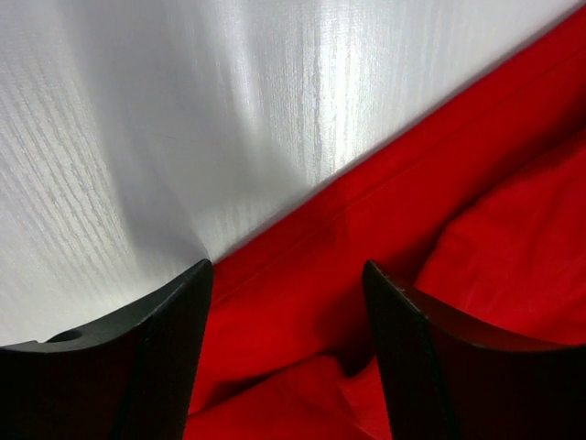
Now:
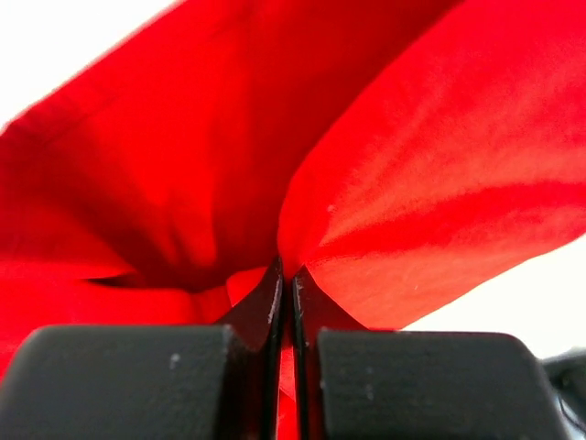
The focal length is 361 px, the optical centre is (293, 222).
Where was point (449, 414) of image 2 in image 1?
on the gripper
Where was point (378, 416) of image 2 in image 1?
on the gripper
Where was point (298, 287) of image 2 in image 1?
on the gripper
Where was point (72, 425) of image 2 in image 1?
on the gripper
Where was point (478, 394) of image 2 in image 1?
on the gripper
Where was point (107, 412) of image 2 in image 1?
on the gripper
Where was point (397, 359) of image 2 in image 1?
on the gripper
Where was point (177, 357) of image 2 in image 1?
on the gripper
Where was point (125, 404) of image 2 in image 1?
on the gripper
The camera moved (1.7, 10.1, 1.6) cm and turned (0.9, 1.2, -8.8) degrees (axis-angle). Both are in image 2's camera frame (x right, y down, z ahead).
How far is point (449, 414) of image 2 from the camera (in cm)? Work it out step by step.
In image 1: it moves with the camera, so can't triangulate
Depth by eye ≈ 3.0 cm
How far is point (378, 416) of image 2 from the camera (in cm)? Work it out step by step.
In image 1: it moves with the camera, so can't triangulate
Depth by eye ≈ 3.0 cm
